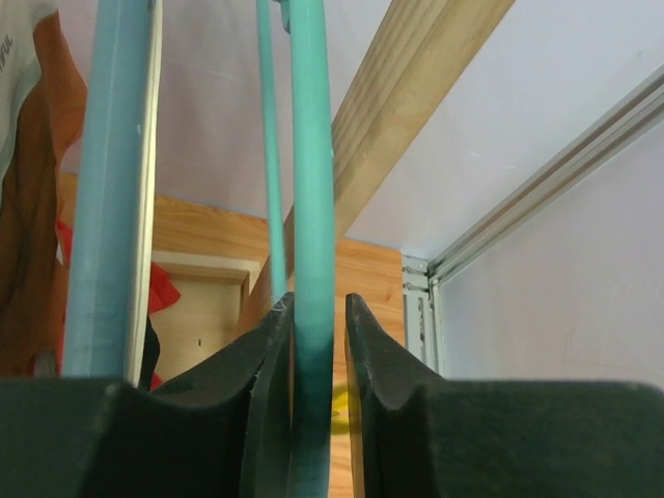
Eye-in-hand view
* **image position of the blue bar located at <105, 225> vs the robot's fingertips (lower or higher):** Higher.
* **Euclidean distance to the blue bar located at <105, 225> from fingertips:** 7.5 centimeters.
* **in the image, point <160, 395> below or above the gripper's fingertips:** Below.
